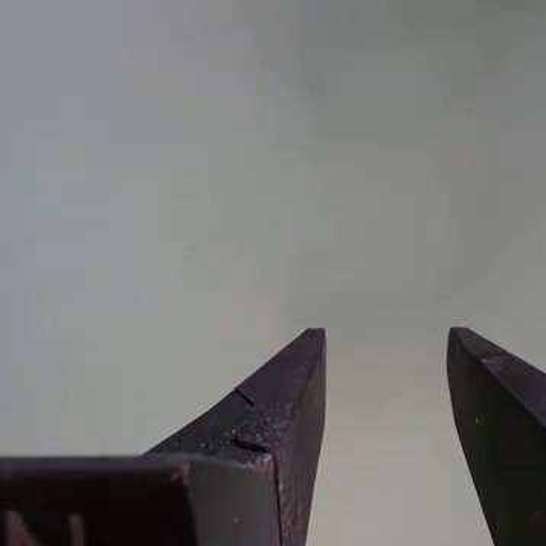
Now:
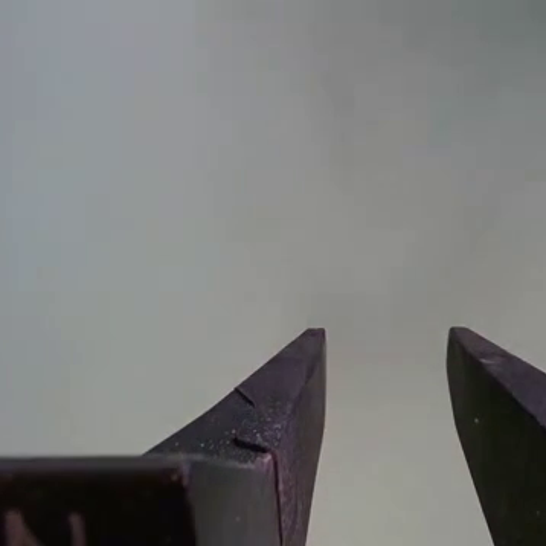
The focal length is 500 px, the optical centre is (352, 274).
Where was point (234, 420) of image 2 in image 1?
on the gripper
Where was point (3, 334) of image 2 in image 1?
[8, 394]
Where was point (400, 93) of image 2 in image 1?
[390, 93]
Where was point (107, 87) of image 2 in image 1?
[80, 126]
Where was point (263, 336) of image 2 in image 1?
hidden
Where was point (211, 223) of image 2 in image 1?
[204, 257]
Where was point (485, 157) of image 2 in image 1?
[491, 152]
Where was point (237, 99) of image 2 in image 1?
[216, 122]
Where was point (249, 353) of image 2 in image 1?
hidden
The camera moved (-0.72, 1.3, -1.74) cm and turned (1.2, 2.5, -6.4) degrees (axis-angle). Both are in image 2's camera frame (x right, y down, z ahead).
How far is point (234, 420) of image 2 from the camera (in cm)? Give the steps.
Same point in image 1: it moves with the camera, so can't triangulate
Depth by eye ~ 6.6 cm
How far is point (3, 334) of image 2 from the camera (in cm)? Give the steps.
Same point in image 1: (8, 394)
Lens distortion: small
Corrected for the turn = (8, 394) rotated by (-1.2, -2.5, 6.4) degrees = (-39, 367)
Parallax in x = -39 - 3 = -42 px
Pixels from centre = -39 - 352 = -391 px
Depth = (focal length * move right - pixels from centre * move ahead) / parallax = (500 * (-0.72) - (-391) * (-1.74)) / (-42) = (-360 - 680.34) / (-42) = -1040.34 / (-42) = 24.8 cm
